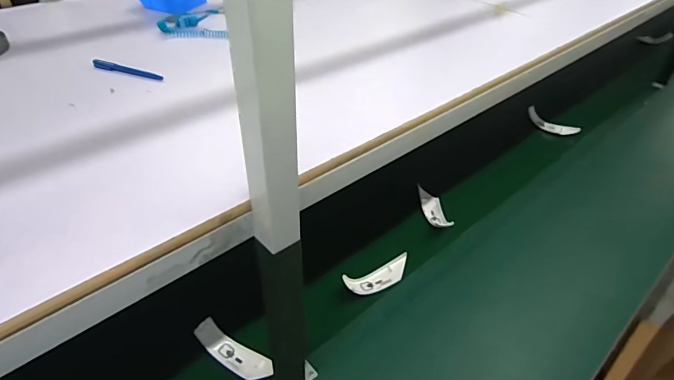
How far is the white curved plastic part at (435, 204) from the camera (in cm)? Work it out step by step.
Opposite edges: (417, 184), (445, 227)
True size parallel to the image plane ≈ 14.3 cm
Size in pixels = sqrt((445 - 417)^2 + (227 - 184)^2) = 51 px
Focal length ≈ 420 px
Depth = focal length * true size / size in pixels = 420 * 14.3 / 51 = 117.8 cm
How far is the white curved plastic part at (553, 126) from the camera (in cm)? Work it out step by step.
Opposite edges: (527, 109), (578, 133)
True size parallel to the image plane ≈ 20.6 cm
Size in pixels = sqrt((578 - 527)^2 + (133 - 109)^2) = 56 px
Depth = focal length * true size / size in pixels = 420 * 20.6 / 56 = 154.5 cm
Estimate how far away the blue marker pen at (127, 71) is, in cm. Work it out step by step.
Opposite edges: (92, 62), (163, 80)
True size parallel to the image plane ≈ 12.7 cm
Size in pixels = sqrt((163 - 92)^2 + (80 - 62)^2) = 73 px
Depth = focal length * true size / size in pixels = 420 * 12.7 / 73 = 73.1 cm
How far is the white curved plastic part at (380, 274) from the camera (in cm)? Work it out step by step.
Opposite edges: (342, 281), (407, 257)
True size parallel to the image plane ≈ 15.8 cm
Size in pixels = sqrt((407 - 342)^2 + (281 - 257)^2) = 69 px
Depth = focal length * true size / size in pixels = 420 * 15.8 / 69 = 96.2 cm
